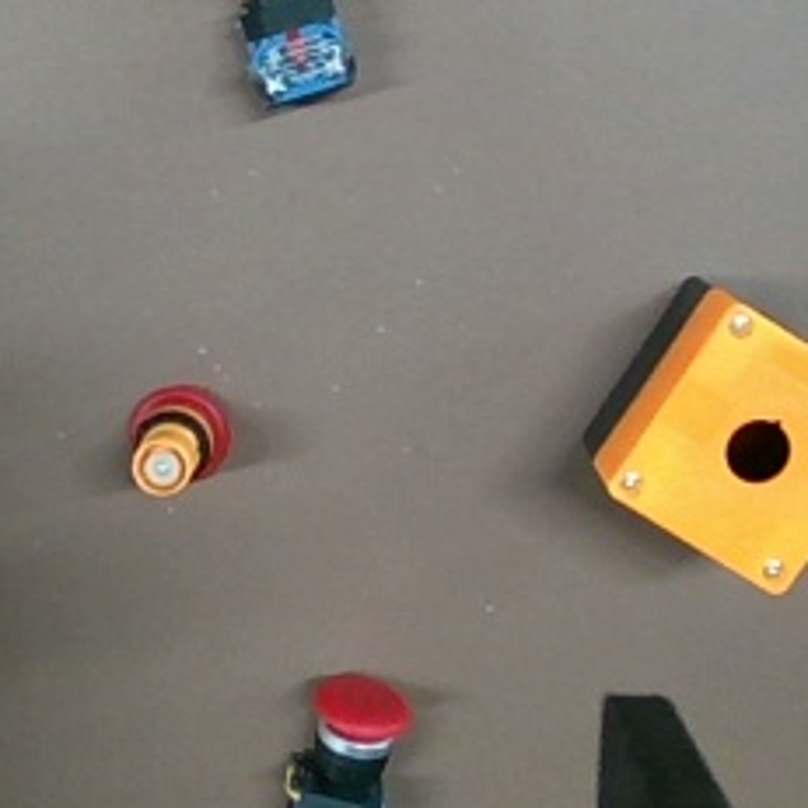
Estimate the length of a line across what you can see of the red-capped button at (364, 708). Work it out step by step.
Real size: about 3.7 cm
Opposite edges: (316, 708), (410, 708)
Apparent size = 410 - 316 = 94 px
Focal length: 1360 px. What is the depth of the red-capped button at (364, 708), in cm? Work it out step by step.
Depth = focal length * real size / apparent size = 1360 * 3.7 / 94 = 53.5 cm
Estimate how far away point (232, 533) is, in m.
0.527
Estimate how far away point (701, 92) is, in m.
0.493
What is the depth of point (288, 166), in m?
0.504
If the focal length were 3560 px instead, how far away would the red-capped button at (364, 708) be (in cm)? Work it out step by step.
Depth = focal length * real size / apparent size = 3560 * 3.7 / 94 = 140.1 cm
